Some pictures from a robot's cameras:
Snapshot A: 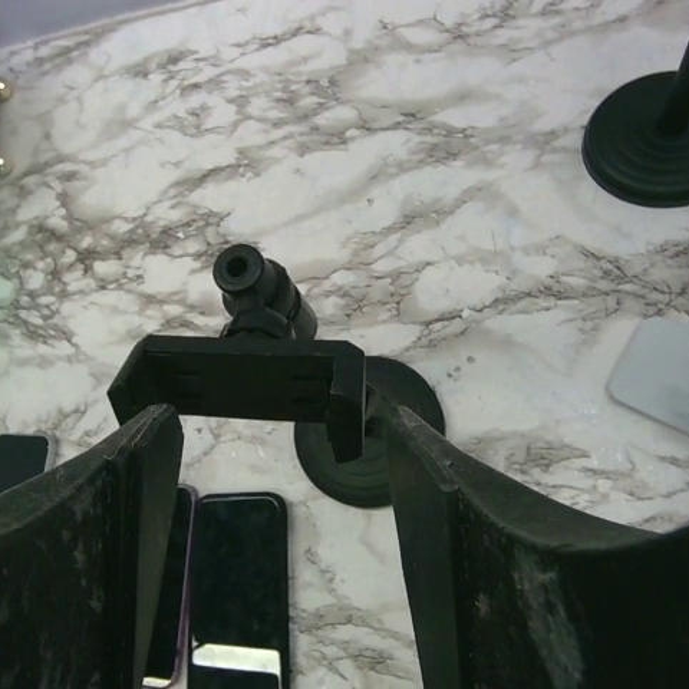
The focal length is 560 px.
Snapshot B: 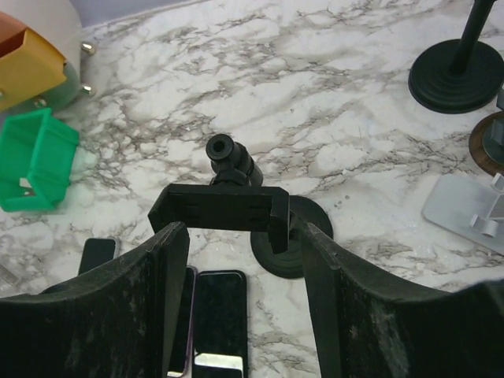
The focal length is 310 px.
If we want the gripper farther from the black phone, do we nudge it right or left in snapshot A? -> right
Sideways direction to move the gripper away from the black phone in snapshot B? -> right
